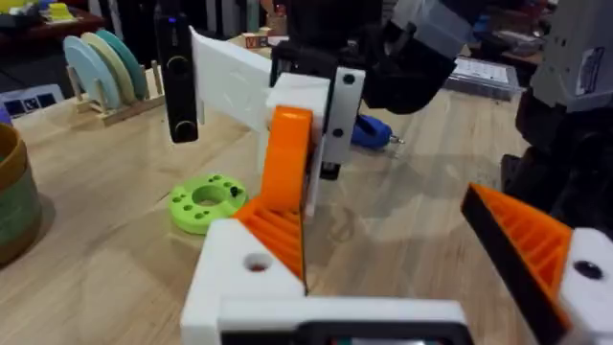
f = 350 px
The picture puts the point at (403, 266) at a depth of 36.6 cm.
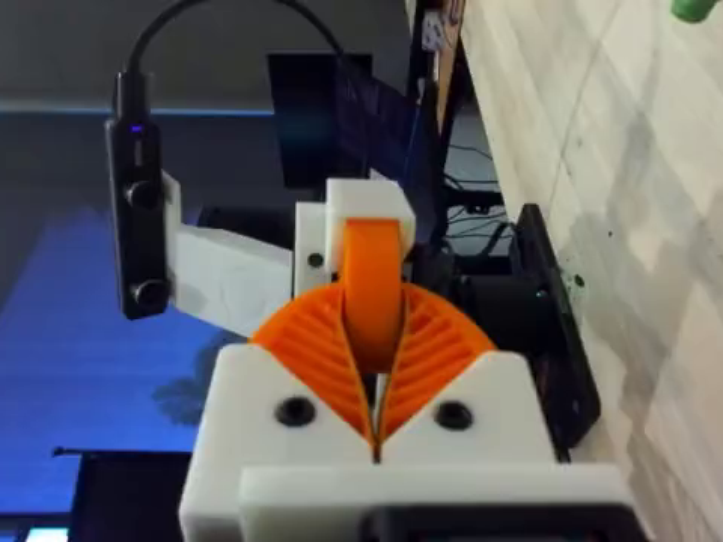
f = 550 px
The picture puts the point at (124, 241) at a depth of 33.2 cm.
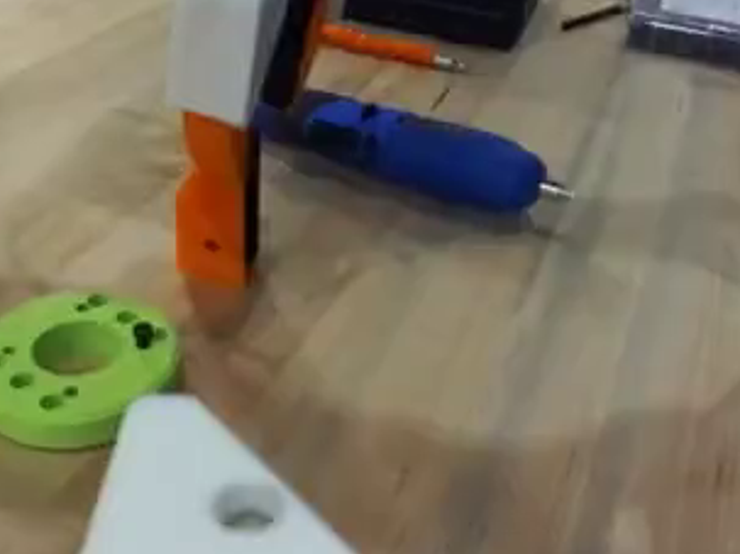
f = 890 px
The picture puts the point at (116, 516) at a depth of 12.8 cm.
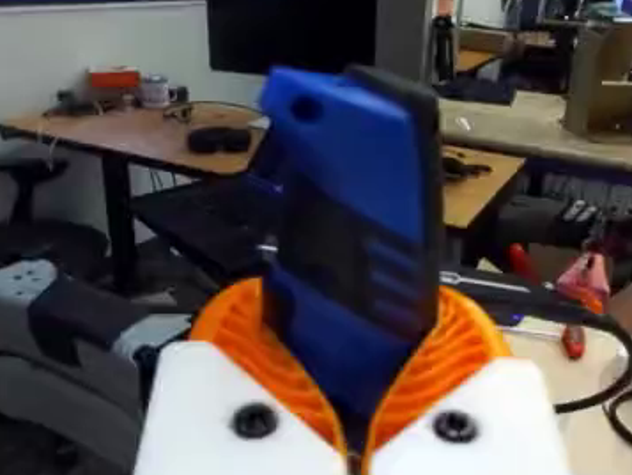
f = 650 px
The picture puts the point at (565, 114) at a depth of 223.5 cm.
